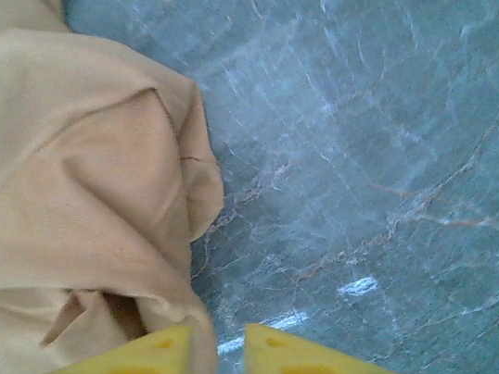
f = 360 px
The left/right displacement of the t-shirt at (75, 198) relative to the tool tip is 5.2 cm to the left.
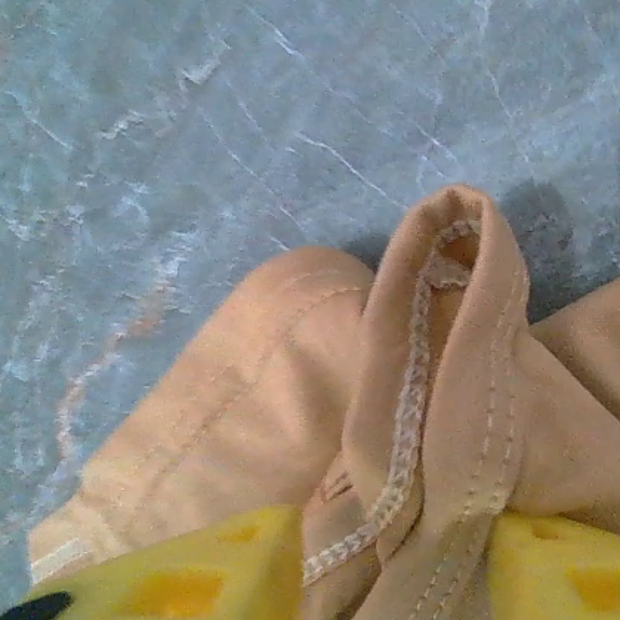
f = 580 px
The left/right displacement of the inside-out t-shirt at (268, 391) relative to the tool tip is 2.4 cm to the left.
